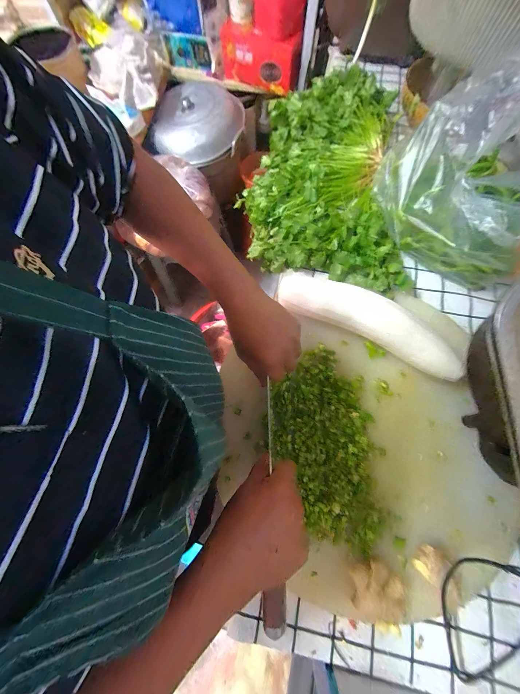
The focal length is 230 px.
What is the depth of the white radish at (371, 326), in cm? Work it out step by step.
Edges: (279, 280), (462, 362)
Actual size ≈ 30.9 cm
Size in pixels = √((462 - 279)² + (362 - 280)²) = 201 px
Distance from the camera = focal length × actual size / size in pixels = 230 × 30.9 / 201 = 35.4 cm
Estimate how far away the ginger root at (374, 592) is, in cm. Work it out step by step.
Edges: (376, 560), (376, 624)
Actual size ≈ 7.8 cm
Size in pixels = 624 - 560 = 64 px
Distance from the camera = focal length × actual size / size in pixels = 230 × 7.8 / 64 = 28.0 cm
